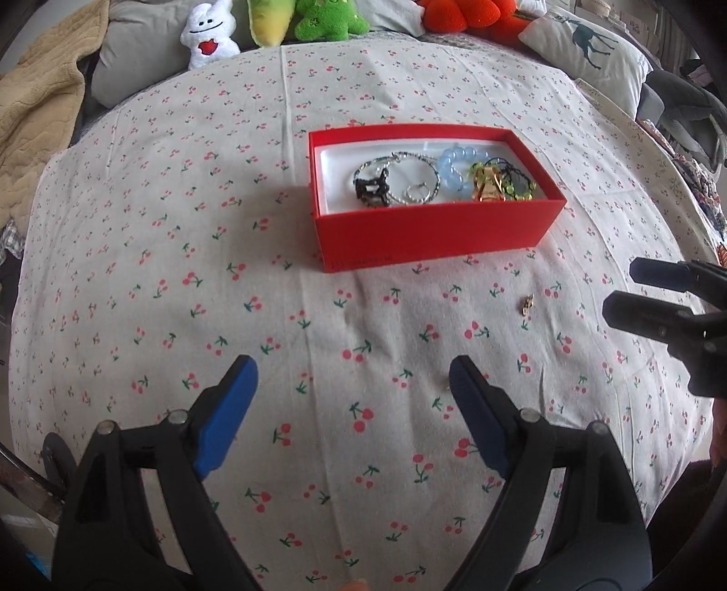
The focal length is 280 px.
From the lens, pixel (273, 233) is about 20 centimeters away.
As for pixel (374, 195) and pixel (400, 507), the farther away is pixel (374, 195).
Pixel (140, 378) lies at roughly 15 centimeters from the camera.
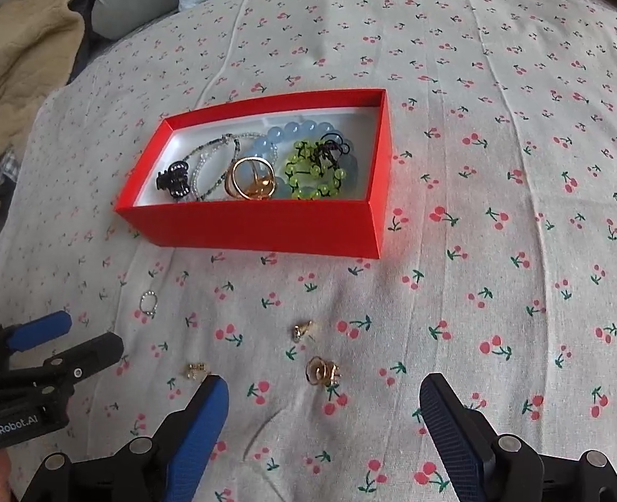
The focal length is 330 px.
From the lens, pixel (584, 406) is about 11 centimeters away.
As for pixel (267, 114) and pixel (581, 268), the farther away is pixel (267, 114).
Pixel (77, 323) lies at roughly 23 centimeters from the camera.
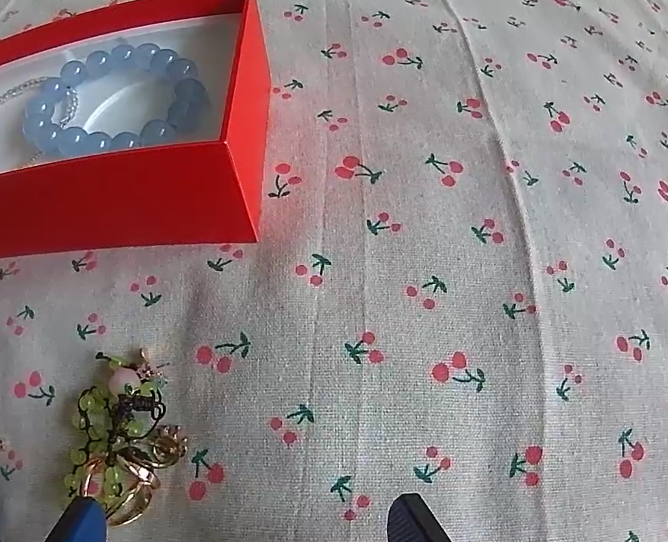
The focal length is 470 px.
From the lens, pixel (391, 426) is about 14 centimeters away.
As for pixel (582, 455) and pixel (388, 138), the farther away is pixel (388, 138).
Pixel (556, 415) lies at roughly 14 centimeters from the camera.
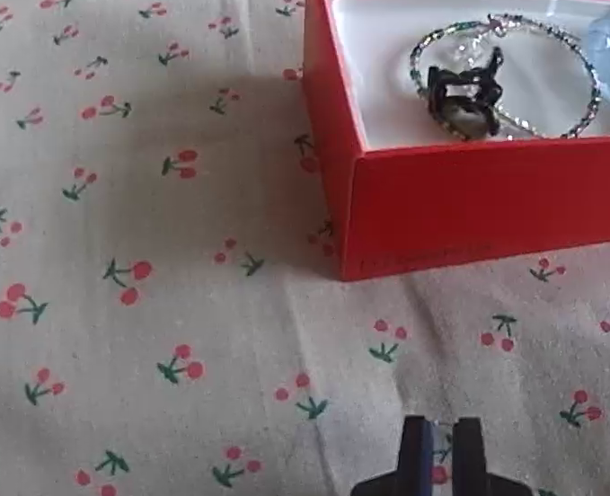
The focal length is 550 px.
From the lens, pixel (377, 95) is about 15 centimeters away.
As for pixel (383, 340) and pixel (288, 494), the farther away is pixel (383, 340).
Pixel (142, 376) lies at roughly 14 centimeters from the camera.
